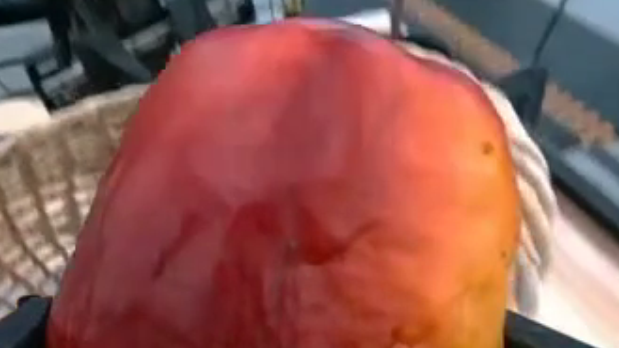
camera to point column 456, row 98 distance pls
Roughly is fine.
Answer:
9 cm.
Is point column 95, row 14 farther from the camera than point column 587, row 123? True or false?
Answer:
False.
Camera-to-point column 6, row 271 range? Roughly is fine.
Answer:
45 cm.
